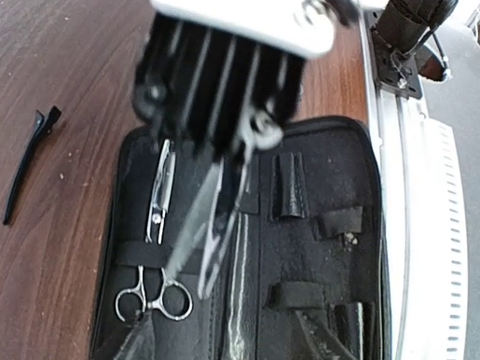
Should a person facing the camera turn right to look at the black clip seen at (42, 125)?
yes

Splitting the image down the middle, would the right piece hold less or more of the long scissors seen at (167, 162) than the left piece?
less

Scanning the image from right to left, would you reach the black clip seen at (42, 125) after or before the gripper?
after

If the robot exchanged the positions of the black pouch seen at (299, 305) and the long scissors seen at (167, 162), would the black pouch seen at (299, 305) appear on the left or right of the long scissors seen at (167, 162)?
left

